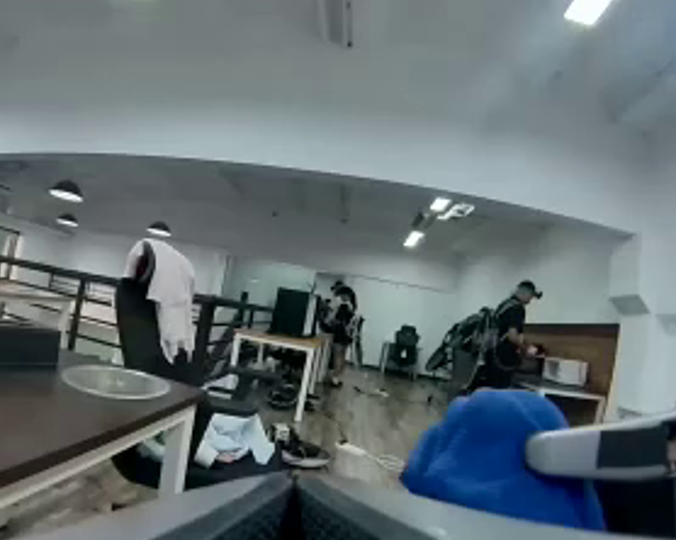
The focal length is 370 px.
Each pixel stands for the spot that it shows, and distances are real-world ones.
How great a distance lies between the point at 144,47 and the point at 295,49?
61.29 inches

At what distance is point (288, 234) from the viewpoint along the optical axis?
16.372 ft

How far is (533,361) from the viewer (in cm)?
373.1

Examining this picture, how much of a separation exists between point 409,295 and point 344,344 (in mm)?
1166

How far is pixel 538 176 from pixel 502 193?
0.395 metres

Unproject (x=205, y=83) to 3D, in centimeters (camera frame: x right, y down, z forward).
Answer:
(-119.2, -175.8, 309.5)

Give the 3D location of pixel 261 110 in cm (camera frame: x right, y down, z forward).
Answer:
(-65.0, -141.6, 306.4)

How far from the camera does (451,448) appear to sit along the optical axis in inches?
7.99

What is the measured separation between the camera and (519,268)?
506.2 centimetres

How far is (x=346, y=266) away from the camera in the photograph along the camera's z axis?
5.085 metres

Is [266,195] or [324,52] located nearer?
[324,52]

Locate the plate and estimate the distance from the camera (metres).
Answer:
(113, 385), 0.730 metres

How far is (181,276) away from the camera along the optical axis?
1.330 m

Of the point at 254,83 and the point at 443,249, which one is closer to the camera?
the point at 254,83

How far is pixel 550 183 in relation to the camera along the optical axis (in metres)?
2.961

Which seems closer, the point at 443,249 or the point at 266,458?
the point at 266,458

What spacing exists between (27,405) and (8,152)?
4.430 metres

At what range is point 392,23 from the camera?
290.8 centimetres
